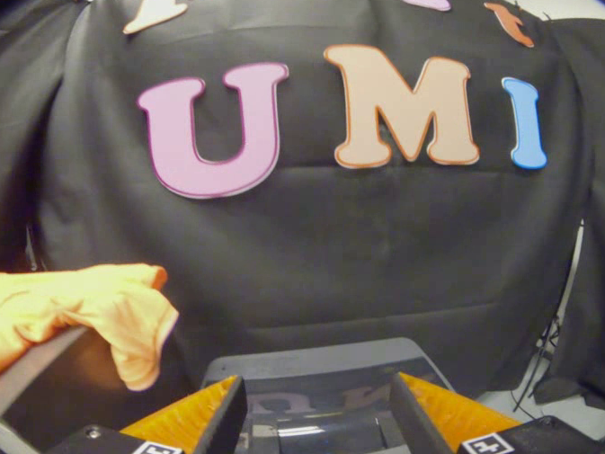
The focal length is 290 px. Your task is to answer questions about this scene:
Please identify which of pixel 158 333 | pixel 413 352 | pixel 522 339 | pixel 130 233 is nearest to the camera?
pixel 158 333

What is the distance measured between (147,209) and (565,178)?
3.620 ft

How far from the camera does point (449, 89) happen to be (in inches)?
21.14

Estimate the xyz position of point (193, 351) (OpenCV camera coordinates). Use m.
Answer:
(-0.259, 0.319, 0.593)

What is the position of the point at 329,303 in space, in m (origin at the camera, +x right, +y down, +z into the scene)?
(0.056, 0.184, 0.600)

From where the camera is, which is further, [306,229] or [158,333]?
[306,229]

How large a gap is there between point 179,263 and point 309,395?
39.1cm

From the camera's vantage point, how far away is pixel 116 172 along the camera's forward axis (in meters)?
0.540

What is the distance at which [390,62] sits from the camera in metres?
0.522

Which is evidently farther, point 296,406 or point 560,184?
point 560,184

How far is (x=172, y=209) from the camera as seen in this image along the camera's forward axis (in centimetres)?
55.6

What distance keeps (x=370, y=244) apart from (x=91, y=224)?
2.055 feet

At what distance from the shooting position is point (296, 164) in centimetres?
55.4

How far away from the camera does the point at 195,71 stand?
1.706ft

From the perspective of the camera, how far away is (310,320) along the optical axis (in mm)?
603

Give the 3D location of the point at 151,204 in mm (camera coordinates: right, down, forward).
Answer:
(-310, -62, 552)

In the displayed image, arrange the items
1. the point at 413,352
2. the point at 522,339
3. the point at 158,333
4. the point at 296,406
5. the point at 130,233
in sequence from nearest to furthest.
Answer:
the point at 158,333 < the point at 296,406 < the point at 413,352 < the point at 130,233 < the point at 522,339

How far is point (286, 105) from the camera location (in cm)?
53.4

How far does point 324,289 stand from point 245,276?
0.545ft

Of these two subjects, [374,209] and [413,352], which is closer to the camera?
[413,352]

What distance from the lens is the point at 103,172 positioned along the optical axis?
0.537 m

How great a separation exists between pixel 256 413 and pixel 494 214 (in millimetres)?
681

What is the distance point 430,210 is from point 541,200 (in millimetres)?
379
